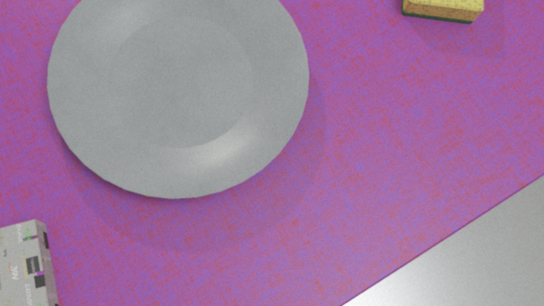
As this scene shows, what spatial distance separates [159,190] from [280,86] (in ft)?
0.490

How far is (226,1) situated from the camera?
51.6 cm

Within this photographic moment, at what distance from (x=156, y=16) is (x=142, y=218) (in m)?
0.200

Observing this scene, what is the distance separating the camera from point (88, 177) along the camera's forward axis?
0.467 m

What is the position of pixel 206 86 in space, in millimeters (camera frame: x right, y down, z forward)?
(-63, -63, 497)

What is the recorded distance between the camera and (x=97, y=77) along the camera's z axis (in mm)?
487

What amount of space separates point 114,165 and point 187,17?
0.168 meters

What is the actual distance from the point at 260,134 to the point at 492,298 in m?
0.984

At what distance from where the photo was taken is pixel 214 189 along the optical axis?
1.477ft

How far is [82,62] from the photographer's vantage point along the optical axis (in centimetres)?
48.3

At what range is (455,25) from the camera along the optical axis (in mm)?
544

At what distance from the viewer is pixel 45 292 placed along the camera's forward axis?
411mm

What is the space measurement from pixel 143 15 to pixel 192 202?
19.3 cm

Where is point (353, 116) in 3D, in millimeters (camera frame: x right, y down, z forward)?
(78, -35, 506)

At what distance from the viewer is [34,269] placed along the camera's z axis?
0.415 metres

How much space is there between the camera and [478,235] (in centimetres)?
127.7

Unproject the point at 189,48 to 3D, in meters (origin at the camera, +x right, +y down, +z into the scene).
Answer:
(-0.081, -0.103, 0.507)
